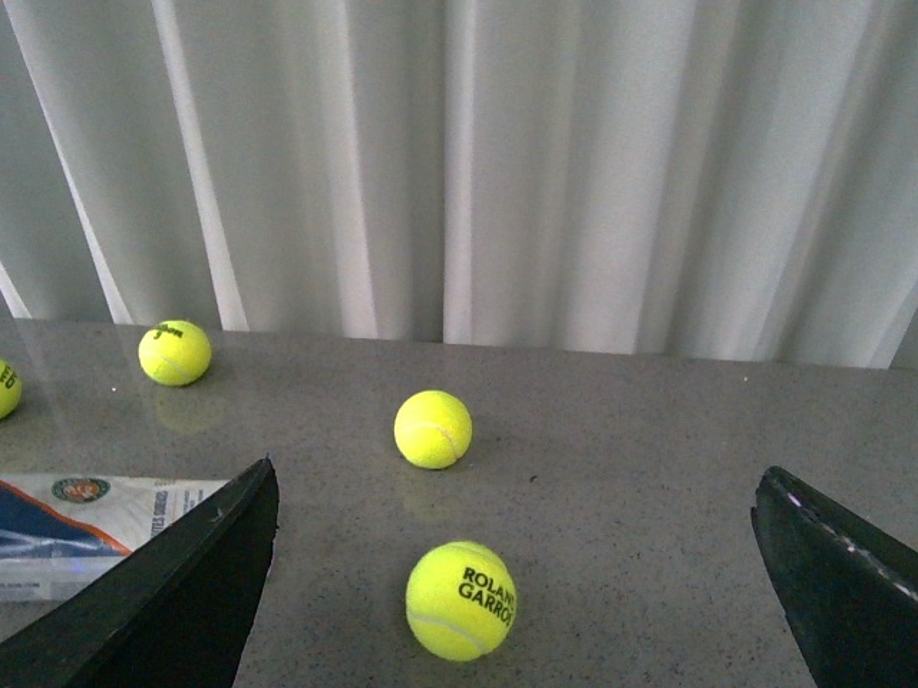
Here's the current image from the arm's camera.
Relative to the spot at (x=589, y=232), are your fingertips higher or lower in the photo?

lower

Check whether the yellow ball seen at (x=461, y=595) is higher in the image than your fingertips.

no

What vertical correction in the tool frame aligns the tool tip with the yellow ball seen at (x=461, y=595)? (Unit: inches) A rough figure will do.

down 9

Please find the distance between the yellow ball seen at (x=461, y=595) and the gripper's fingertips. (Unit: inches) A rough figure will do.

10

